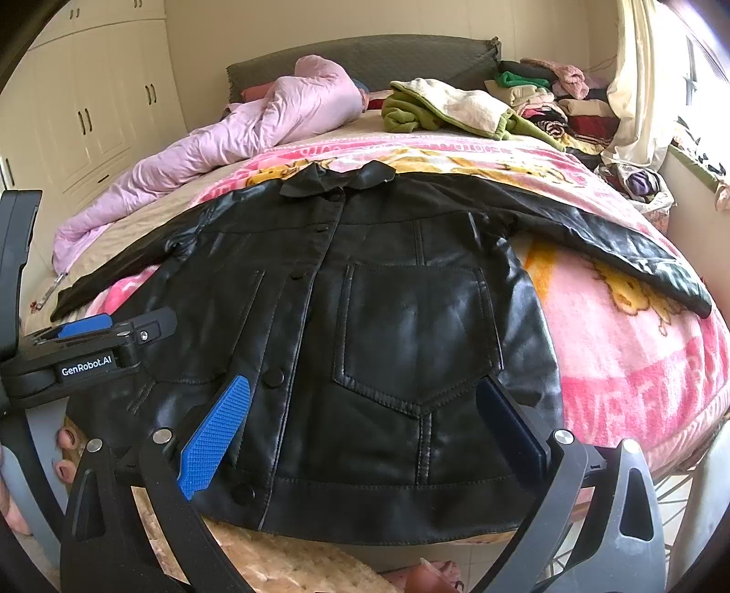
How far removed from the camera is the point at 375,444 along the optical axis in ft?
0.56

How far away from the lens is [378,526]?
130 millimetres

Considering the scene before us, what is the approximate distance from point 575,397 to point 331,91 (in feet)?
4.04

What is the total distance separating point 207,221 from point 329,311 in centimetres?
30.7

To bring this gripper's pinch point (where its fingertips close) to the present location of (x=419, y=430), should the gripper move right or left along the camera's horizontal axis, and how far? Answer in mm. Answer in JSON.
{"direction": "right", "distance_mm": 37}

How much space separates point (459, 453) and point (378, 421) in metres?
0.06

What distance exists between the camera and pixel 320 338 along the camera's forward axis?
8.92 inches

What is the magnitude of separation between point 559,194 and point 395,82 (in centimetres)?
82.5

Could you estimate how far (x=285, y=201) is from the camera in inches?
16.90

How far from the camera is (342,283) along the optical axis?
0.868 feet

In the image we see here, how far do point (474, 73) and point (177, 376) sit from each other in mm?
2282

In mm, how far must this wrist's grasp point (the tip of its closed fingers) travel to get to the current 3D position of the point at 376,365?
78

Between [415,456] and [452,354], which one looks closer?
[415,456]

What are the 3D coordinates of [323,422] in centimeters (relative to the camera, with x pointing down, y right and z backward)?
(8.7, -2.8, -18.4)

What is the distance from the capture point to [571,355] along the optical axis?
194 millimetres

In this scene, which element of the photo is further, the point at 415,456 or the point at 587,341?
the point at 587,341

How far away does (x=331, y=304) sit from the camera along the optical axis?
247mm

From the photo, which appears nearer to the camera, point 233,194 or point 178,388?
point 178,388

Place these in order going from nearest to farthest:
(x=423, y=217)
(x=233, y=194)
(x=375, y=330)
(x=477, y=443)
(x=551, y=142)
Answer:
(x=477, y=443), (x=375, y=330), (x=423, y=217), (x=233, y=194), (x=551, y=142)

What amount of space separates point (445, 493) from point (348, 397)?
3.80 inches

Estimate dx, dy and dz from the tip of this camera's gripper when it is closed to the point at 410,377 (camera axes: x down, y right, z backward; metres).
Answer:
(0.021, 0.034, -0.068)

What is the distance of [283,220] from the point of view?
1.284ft

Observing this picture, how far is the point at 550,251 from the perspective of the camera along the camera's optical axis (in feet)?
0.93

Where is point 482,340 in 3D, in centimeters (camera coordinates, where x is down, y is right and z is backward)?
(3.3, 9.4, -20.6)

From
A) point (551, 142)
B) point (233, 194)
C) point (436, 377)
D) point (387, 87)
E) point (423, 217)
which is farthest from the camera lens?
point (387, 87)

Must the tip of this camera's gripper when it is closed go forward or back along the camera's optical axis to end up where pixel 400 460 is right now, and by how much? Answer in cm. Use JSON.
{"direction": "forward", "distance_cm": 3.0}

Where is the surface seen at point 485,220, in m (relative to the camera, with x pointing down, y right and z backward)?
(-0.097, 0.150, -0.309)
